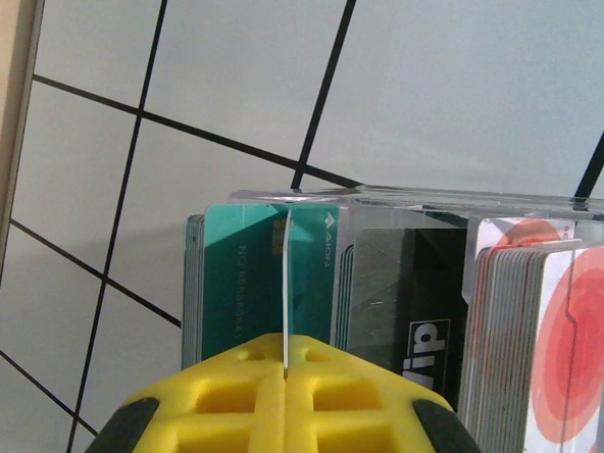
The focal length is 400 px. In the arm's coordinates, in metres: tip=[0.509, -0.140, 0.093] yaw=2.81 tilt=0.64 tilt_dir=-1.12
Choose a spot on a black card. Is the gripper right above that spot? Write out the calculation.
Black card: pixel (410, 300)
Where the gripper would land: (317, 330)
Offset right in the image ≈ 0.024 m
Offset up in the image ≈ 0.008 m
Image right, in the arm's axes = (cos(yaw), sin(yaw)) = (cos(2.81), sin(2.81)) = (-0.946, 0.326)
Image up, in the arm's axes = (-sin(yaw), cos(yaw)) = (-0.326, -0.946)
Move = offset right * image right + offset up * image up = 0.024 * (-0.946, 0.326) + 0.008 * (-0.326, -0.946) = (-0.025, 0.000) m
Goal = tip + move = (0.509, -0.140) + (-0.025, 0.000) = (0.484, -0.140) m
Length of the move = sqrt((-0.025)^2 + 0.000^2) = 0.025 m
Lined up (within 0.02 m)? 0.025 >= 0.02, so no
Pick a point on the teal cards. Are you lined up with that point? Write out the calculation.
Teal cards: pixel (242, 280)
Where the gripper would land: (317, 330)
Offset right in the image ≈ -0.018 m
Offset up in the image ≈ 0.014 m
Image right, in the arm's axes = (cos(yaw), sin(yaw)) = (cos(2.81), sin(2.81)) = (-0.946, 0.326)
Image up, in the arm's axes = (-sin(yaw), cos(yaw)) = (-0.326, -0.946)
Move = offset right * image right + offset up * image up = -0.018 * (-0.946, 0.326) + 0.014 * (-0.326, -0.946) = (0.012, -0.019) m
Goal = tip + move = (0.509, -0.140) + (0.012, -0.019) = (0.521, -0.159) m
Length of the move = sqrt(0.012^2 + (-0.019)^2) = 0.022 m
Lined up (within 0.02 m)? 0.022 >= 0.02, so no
